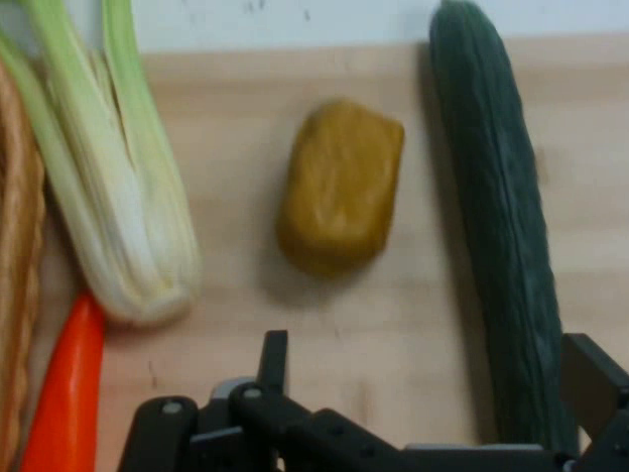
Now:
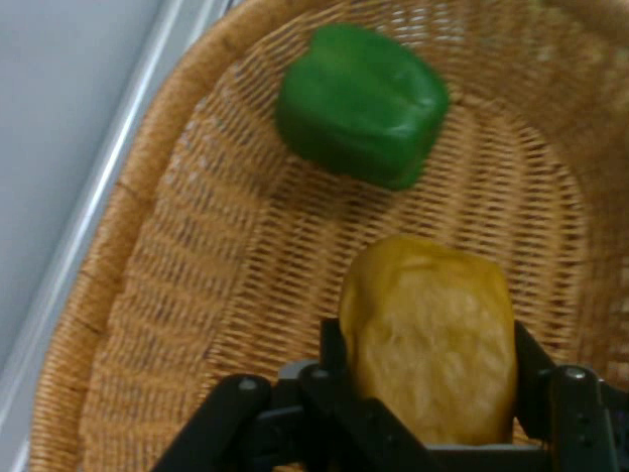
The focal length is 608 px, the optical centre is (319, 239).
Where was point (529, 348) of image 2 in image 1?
on the gripper
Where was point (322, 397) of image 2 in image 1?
on the gripper
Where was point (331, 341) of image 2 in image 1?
on the gripper
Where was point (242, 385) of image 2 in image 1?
on the gripper
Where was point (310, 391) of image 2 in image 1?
on the gripper
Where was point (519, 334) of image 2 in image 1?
on the gripper
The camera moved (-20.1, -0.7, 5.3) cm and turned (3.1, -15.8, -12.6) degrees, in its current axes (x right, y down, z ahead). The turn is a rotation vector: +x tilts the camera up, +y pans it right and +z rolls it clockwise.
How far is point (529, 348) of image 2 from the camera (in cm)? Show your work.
In image 1: it moves with the camera, so can't triangulate
Depth: about 15.3 cm
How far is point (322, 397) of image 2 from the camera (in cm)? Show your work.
In image 1: it moves with the camera, so can't triangulate
Depth: about 12.3 cm
